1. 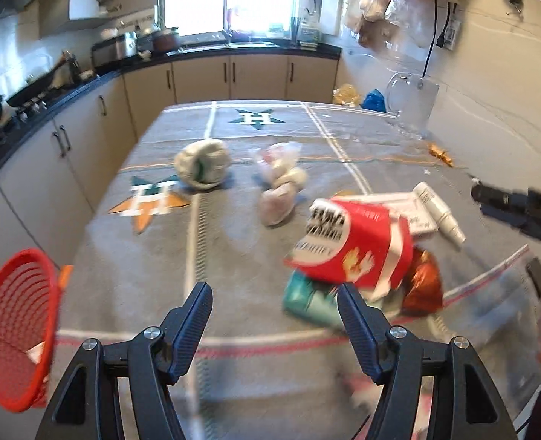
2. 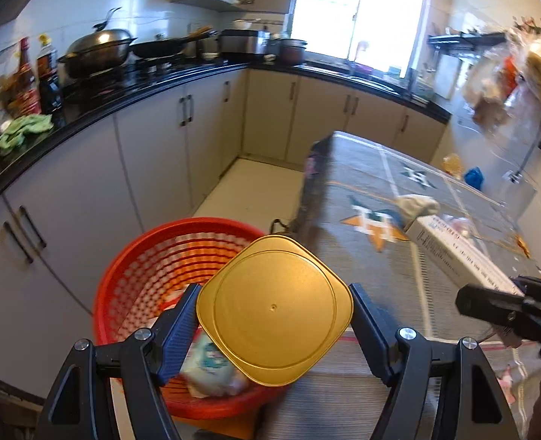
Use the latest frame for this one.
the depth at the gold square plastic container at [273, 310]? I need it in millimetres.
Approximately 96 mm.
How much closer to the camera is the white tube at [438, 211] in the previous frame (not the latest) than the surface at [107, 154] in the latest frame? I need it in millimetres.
292 mm.
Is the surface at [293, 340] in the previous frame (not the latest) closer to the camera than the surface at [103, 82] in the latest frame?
Yes.
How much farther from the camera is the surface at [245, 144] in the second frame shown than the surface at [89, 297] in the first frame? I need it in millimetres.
1580 mm.
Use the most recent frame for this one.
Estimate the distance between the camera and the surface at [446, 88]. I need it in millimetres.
Approximately 1100 mm.
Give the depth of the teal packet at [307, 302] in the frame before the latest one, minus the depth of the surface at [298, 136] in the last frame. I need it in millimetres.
-1420 mm.
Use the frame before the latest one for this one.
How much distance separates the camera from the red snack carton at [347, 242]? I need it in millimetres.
Approximately 153 mm.
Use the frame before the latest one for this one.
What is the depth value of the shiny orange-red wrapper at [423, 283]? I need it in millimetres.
Approximately 156 mm.
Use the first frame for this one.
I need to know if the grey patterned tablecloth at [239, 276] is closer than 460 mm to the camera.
Yes.
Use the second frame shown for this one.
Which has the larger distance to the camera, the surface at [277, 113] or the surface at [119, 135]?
The surface at [277, 113].
